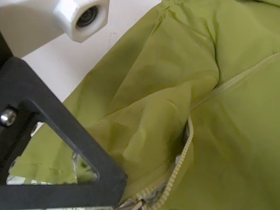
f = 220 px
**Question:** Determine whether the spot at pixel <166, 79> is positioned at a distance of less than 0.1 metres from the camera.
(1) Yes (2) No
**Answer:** (2) No

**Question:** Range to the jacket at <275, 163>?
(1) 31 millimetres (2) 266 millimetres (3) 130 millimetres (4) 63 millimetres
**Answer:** (2) 266 millimetres

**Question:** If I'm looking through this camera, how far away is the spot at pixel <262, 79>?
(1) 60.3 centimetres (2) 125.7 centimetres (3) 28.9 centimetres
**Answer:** (3) 28.9 centimetres

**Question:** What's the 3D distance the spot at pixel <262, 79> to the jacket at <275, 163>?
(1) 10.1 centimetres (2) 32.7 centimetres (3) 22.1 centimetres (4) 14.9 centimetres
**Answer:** (1) 10.1 centimetres

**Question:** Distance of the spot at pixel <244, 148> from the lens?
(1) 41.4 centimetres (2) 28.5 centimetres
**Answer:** (2) 28.5 centimetres

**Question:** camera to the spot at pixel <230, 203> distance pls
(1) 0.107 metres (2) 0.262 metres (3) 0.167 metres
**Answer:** (2) 0.262 metres

